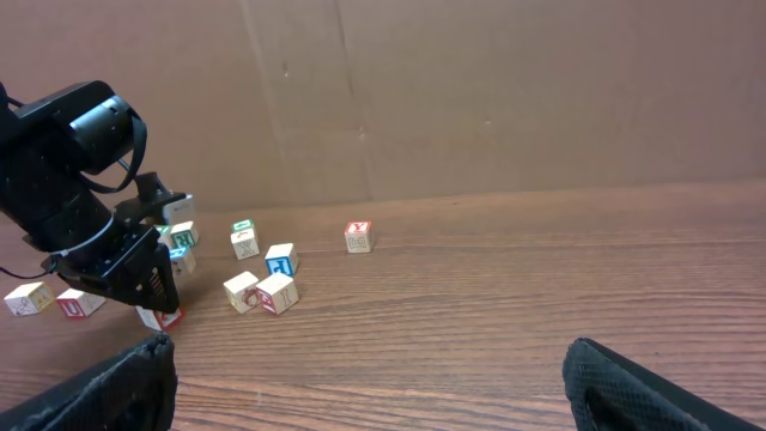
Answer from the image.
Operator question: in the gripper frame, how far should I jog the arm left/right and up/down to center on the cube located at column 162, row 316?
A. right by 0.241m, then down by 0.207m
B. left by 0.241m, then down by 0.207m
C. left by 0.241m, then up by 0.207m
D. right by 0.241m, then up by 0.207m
B.
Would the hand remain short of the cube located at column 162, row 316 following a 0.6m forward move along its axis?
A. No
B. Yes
A.
